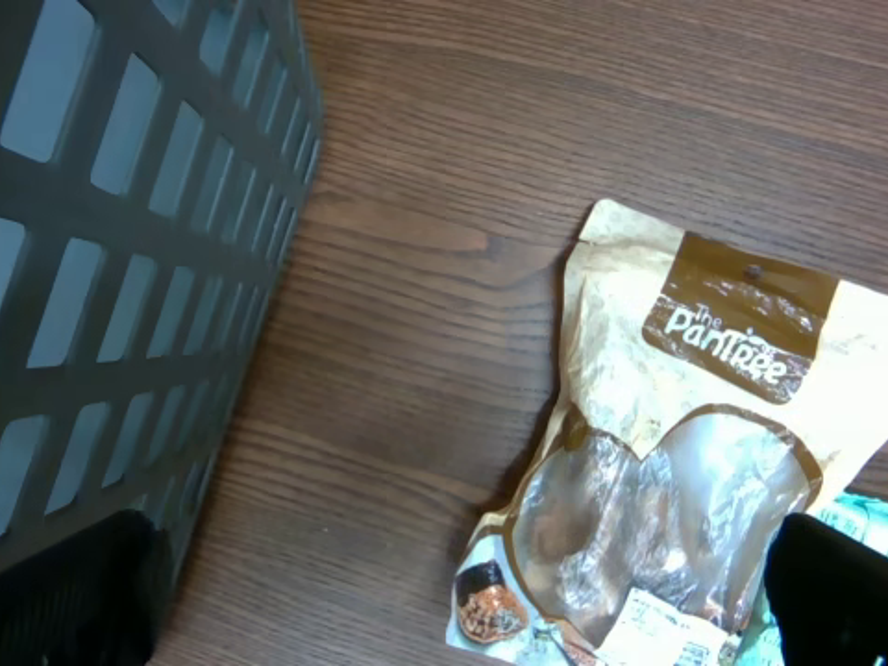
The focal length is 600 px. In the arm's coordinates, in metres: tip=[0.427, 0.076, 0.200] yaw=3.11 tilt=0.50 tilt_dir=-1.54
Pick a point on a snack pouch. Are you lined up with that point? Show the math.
Snack pouch: at (748, 363)
Going straight down, the gripper lands at: (458, 421)
Gap right in the picture ≈ 0.125 m
Gap up in the picture ≈ 0.031 m
Picture right, in the arm's axes = (cos(yaw), sin(yaw)) = (cos(3.11), sin(3.11)) = (-1.000, 0.032)
Picture up, in the arm's axes = (-sin(yaw), cos(yaw)) = (-0.032, -1.000)
Move = gap right × picture right + gap up × picture up = 0.125 × (-1.000, 0.032) + 0.031 × (-0.032, -1.000) = (-0.126, -0.027) m
Goal = tip + move = (0.427, 0.076) + (-0.126, -0.027) = (0.301, 0.049) m
Distance to move = √((-0.126)² + (-0.027)²) = 0.129 m
Lined up (within 0.02 m)? 0.129 ≥ 0.02, so no
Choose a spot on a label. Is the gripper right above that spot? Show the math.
Label: at (735, 317)
Going straight down, the gripper lands at: (458, 421)
Gap right in the picture ≈ 0.120 m
Gap up in the picture ≈ 0.051 m
Picture right, in the arm's axes = (cos(yaw), sin(yaw)) = (cos(3.11), sin(3.11)) = (-1.000, 0.032)
Picture up, in the arm's axes = (-sin(yaw), cos(yaw)) = (-0.032, -1.000)
Move = gap right × picture right + gap up × picture up = 0.120 × (-1.000, 0.032) + 0.051 × (-0.032, -1.000) = (-0.122, -0.047) m
Goal = tip + move = (0.427, 0.076) + (-0.122, -0.047) = (0.305, 0.029) m
Distance to move = √((-0.122)² + (-0.047)²) = 0.131 m
Lined up (within 0.02 m)? 0.131 ≥ 0.02, so no
